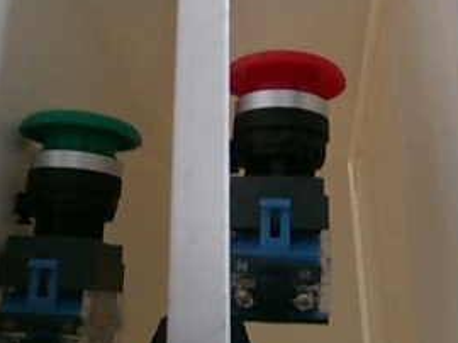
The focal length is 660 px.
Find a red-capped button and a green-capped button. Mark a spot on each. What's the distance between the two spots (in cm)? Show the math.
Red-capped button: at (309, 72), depth ≈ 19.3 cm
Green-capped button: at (63, 129), depth ≈ 20.1 cm
Offset in the image plane ≈ 7.6 cm
Depth offset = 20.1 − 19.3 = 0.8 cm
Distance = √(offset in the image plane² + depth offset²) = √(7.6² + 0.8²) = 7.6 cm
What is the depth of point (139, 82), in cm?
33.6
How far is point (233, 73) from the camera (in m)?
0.196
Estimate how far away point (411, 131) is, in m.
0.229
